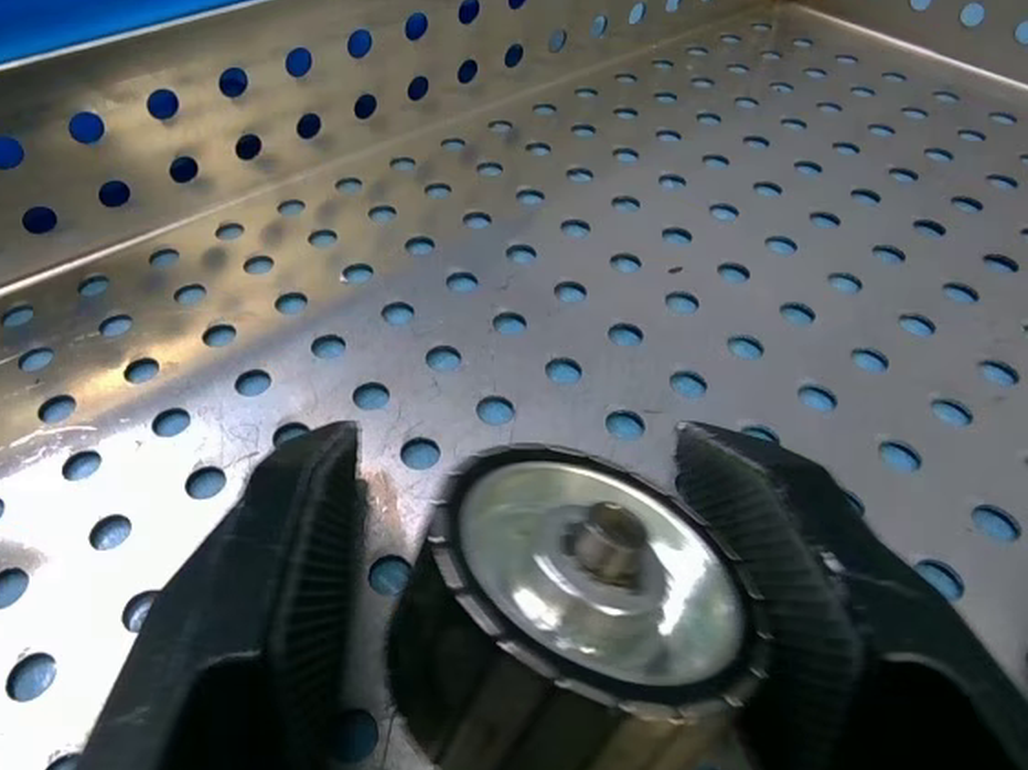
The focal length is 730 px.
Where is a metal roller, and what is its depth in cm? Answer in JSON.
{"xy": [578, 650], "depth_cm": 6.7}
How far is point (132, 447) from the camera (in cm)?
11.6
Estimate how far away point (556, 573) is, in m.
0.073
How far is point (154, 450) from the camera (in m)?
0.115
